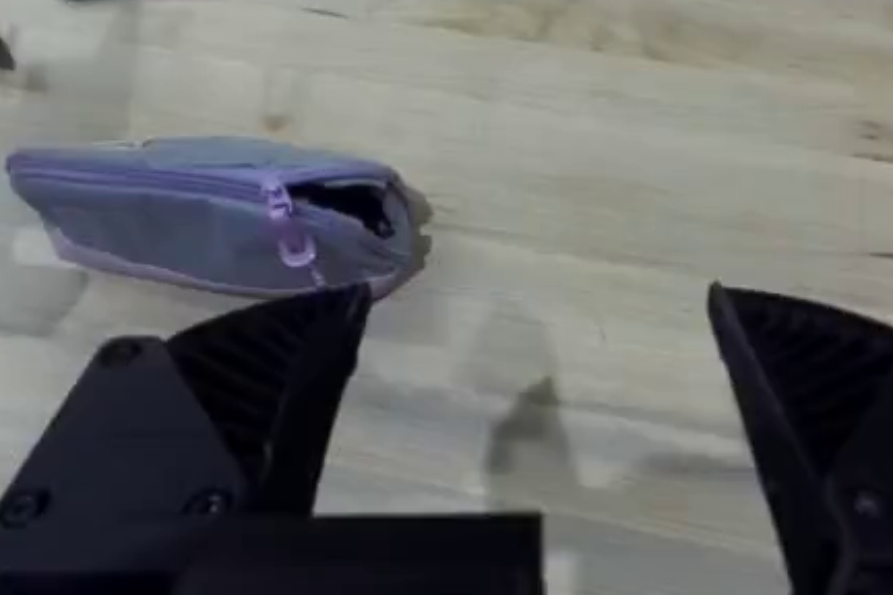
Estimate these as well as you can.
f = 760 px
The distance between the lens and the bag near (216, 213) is 15.1 in.
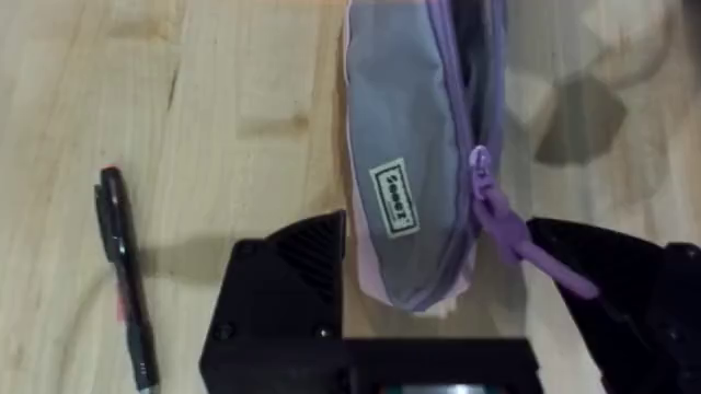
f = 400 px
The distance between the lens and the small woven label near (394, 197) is 8.3 in.
